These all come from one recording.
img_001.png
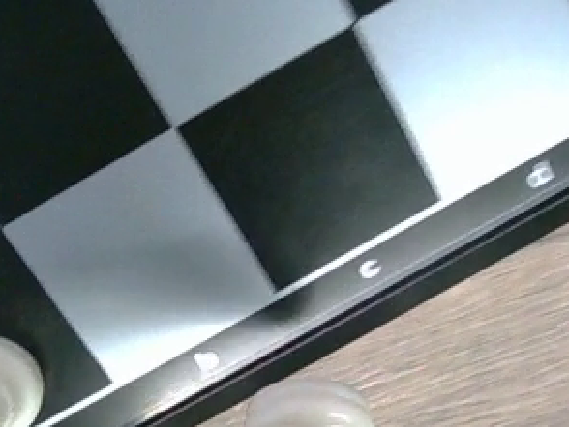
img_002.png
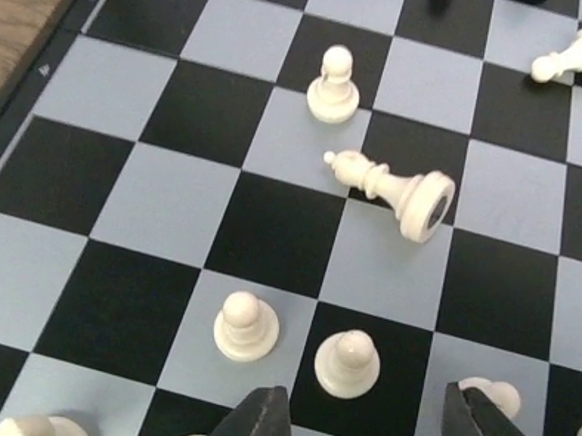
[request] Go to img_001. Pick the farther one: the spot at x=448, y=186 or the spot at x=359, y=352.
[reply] spot at x=359, y=352
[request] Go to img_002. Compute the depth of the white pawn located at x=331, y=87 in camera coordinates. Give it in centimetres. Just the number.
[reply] 16.7
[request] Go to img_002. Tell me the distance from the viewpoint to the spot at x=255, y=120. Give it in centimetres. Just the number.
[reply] 17.6
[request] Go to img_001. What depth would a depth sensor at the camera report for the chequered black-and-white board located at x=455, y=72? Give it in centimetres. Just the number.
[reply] 12.0
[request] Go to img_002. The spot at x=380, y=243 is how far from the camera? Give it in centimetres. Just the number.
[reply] 15.9
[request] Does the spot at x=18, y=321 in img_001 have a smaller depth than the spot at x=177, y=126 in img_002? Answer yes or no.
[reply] Yes.
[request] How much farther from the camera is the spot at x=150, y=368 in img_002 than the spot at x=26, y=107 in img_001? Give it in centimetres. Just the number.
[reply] 2.8
